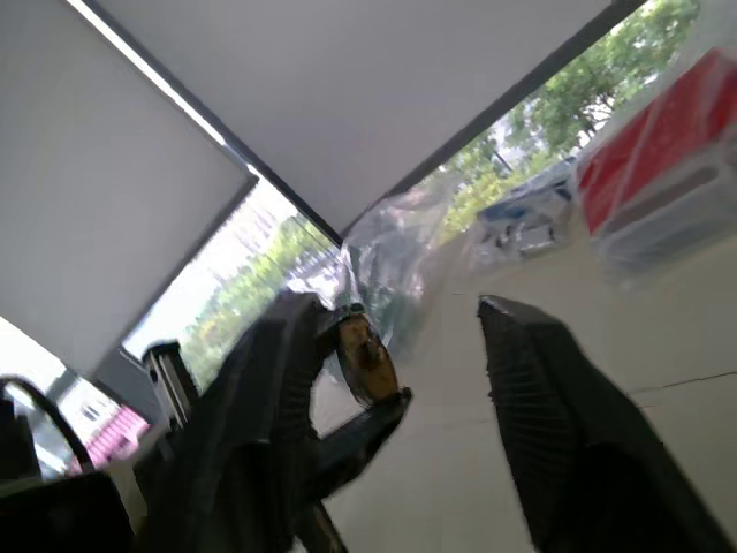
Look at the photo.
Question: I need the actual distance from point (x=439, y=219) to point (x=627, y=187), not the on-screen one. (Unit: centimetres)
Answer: roughly 26.2 centimetres

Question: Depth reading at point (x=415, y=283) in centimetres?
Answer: About 58.1 centimetres from the camera.

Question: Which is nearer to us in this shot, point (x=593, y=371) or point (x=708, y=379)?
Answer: Point (x=593, y=371) is the nearer one.

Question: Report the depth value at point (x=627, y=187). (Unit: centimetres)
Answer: Roughly 33.5 centimetres.

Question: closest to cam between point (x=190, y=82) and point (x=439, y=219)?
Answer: Point (x=439, y=219) is closest.

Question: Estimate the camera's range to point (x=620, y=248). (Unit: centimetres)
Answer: Somewhere near 32.1 centimetres.

